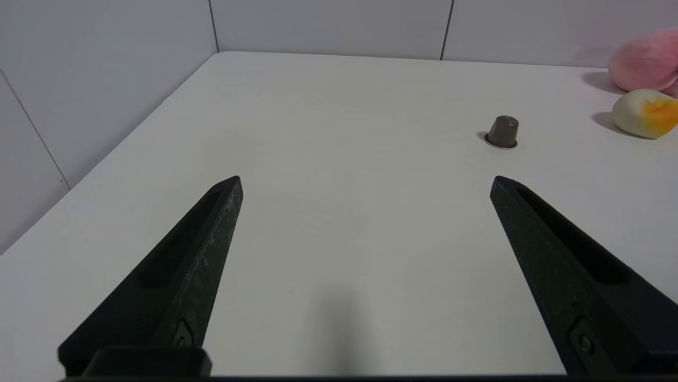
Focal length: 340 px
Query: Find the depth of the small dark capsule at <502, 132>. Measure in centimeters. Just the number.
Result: 37.6
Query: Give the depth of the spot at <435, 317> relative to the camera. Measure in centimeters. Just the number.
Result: 23.1
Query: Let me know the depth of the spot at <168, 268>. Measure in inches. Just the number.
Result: 3.2
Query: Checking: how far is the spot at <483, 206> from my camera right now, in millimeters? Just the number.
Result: 312
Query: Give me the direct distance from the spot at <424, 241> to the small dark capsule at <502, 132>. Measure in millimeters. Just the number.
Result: 180
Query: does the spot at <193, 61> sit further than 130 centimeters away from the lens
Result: no
